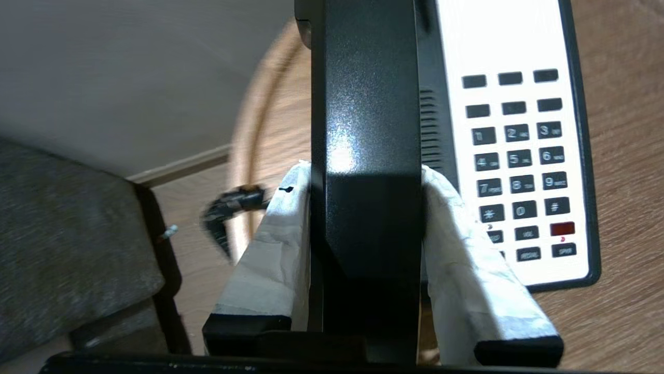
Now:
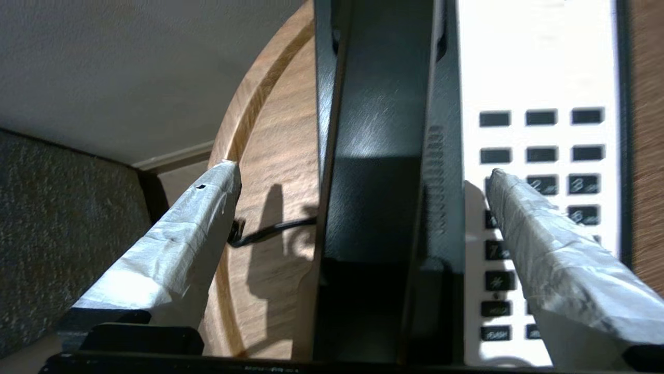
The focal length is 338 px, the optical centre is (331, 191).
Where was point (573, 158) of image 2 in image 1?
[538, 109]
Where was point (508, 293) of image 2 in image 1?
[499, 223]
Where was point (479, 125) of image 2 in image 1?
[463, 87]
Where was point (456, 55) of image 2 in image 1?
[438, 31]
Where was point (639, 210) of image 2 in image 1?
[597, 162]
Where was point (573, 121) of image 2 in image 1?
[535, 80]
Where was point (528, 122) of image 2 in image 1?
[500, 83]
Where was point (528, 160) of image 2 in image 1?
[503, 113]
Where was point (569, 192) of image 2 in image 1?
[539, 136]
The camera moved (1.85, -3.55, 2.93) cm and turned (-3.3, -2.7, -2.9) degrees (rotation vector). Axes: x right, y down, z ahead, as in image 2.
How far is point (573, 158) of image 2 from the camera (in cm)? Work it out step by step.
Same point in image 1: (538, 109)
Lens distortion: small
Without the rotation = (538, 109) rotated by (3.3, 2.7, 2.9) degrees = (569, 97)
Disparity in y = 97 - 158 = -61 px
Pixels from centre = 97 - 191 = -94 px
Depth = (focal length * move down - pixels from centre * move ahead) / disparity = (338 * (-3.55) - (-94) * 2.93) / (-61) = (-1199.9 - (-275.42)) / (-61) = -924.48 / (-61) = 15.2 cm
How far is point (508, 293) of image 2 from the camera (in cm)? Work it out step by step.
Same point in image 1: (499, 223)
Lens distortion: small
Without the rotation = (499, 223) rotated by (3.3, 2.7, 2.9) degrees = (517, 213)
Disparity in y = 213 - 293 = -80 px
Pixels from centre = 213 - 191 = 22 px
Depth = (focal length * move down - pixels from centre * move ahead) / disparity = (338 * (-3.55) - 22 * 2.93) / (-80) = (-1199.9 - 64.46) / (-80) = -1264.36 / (-80) = 15.8 cm
